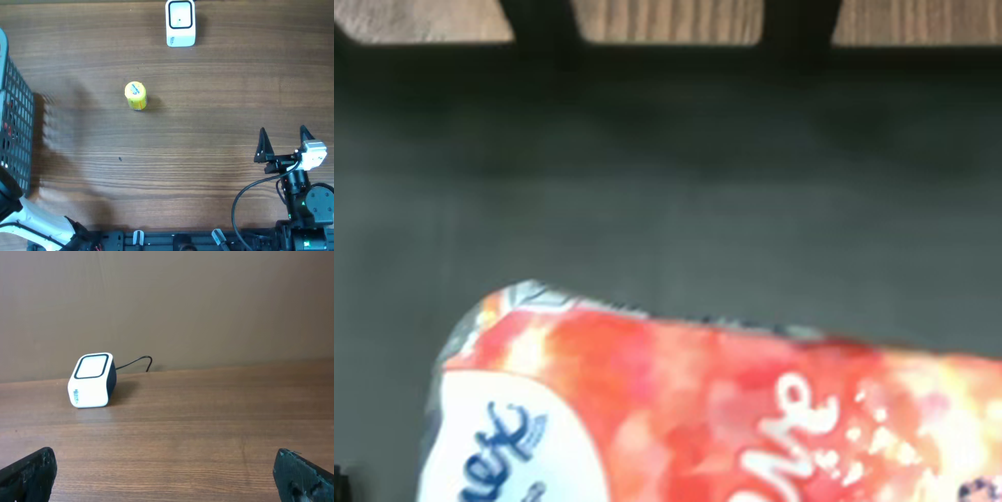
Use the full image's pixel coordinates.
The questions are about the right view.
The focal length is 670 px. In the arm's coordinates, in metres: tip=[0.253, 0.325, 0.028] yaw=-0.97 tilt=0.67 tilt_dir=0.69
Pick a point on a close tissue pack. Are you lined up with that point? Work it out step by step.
Close tissue pack: at (718, 482)
Where the gripper would land if it went straight down: (670, 490)
Offset right in the picture ≈ 0.007 m
Offset up in the picture ≈ 0.004 m
Picture right, in the arm's axes = (cos(yaw), sin(yaw)) = (cos(-0.97), sin(-0.97)) = (0.565, -0.825)
Picture up, in the arm's axes = (-sin(yaw), cos(yaw)) = (0.825, 0.565)
Move = offset right × picture right + offset up × picture up = 0.007 × (0.565, -0.825) + 0.004 × (0.825, 0.565) = (0.007, -0.004) m
New position = tip + move = (0.253, 0.325) + (0.007, -0.004) = (0.260, 0.321) m
Length of the move = √(0.007² + (-0.004)²) = 0.008 m
Lined up (within 0.02 m)? 0.008 < 0.02, so yes
